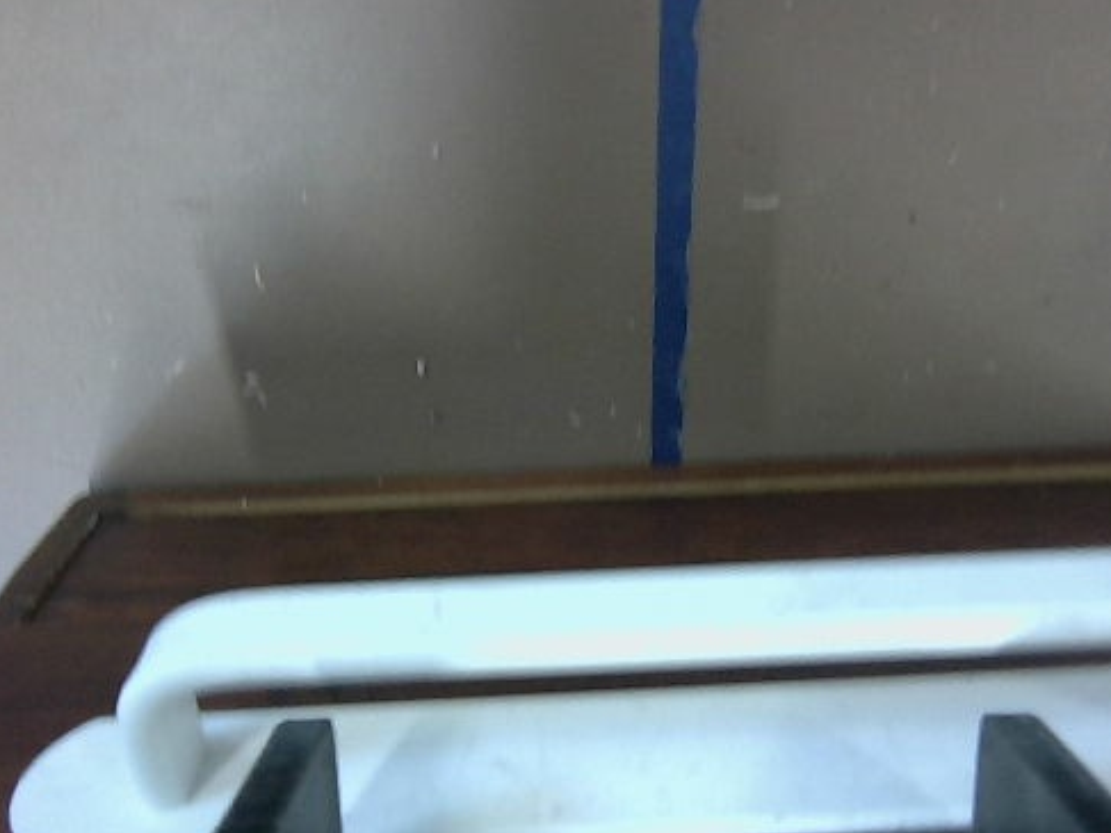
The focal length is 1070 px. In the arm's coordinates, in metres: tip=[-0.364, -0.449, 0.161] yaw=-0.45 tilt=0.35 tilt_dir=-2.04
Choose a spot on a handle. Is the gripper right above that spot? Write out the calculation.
Handle: pixel (402, 624)
Spot straight below the gripper: (634, 293)
Error right in the image ≈ -0.044 m
Error up in the image ≈ -0.008 m
Image right, in the arm's axes = (cos(yaw), sin(yaw)) = (cos(-0.45), sin(-0.45)) = (0.900, -0.435)
Image up, in the arm's axes = (-sin(yaw), cos(yaw)) = (0.435, 0.900)
Move = error right × image right + error up × image up = -0.044 × (0.900, -0.435) + (-0.008) × (0.435, 0.900) = (-0.043, 0.012) m
Target = tip + move = (-0.364, -0.449) + (-0.043, 0.012) = (-0.407, -0.437) m
Distance to move = √((-0.043)² + 0.012²) = 0.045 m
Lined up (within 0.02 m)? 0.045 ≥ 0.02, so no
